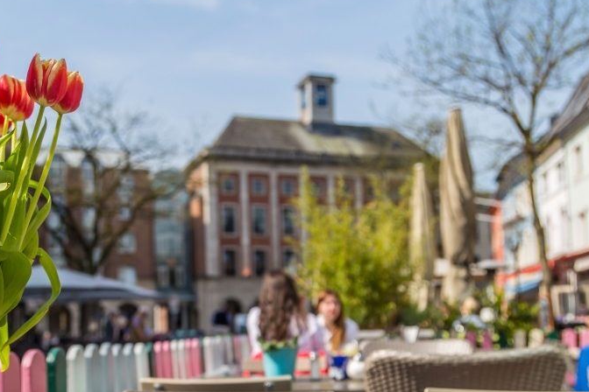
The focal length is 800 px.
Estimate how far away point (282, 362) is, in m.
4.480
